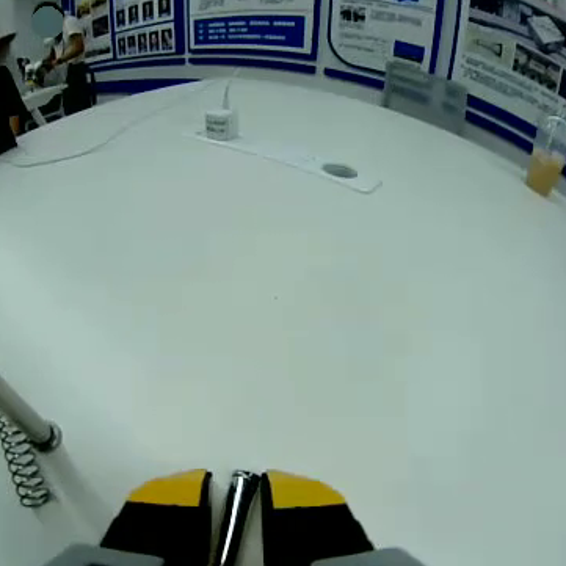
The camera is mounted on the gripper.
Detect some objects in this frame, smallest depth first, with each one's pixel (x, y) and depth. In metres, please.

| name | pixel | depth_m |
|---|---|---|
| white power strip | [337, 171] | 0.331 |
| white power adapter | [221, 124] | 0.368 |
| gray chair | [408, 90] | 1.138 |

